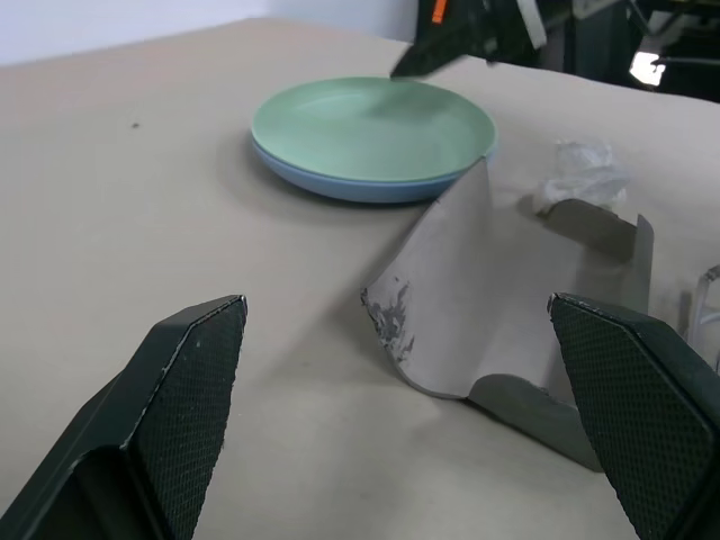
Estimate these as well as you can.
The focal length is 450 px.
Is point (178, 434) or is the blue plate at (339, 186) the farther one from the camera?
the blue plate at (339, 186)

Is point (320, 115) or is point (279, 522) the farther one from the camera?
point (320, 115)

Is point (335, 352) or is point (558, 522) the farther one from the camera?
point (335, 352)

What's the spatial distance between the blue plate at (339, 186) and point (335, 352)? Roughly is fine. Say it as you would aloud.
thirteen centimetres

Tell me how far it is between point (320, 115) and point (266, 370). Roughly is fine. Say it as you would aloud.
twenty-seven centimetres

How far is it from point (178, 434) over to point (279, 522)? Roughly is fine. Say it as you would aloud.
eight centimetres

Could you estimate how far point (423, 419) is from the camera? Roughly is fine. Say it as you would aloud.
seventeen centimetres

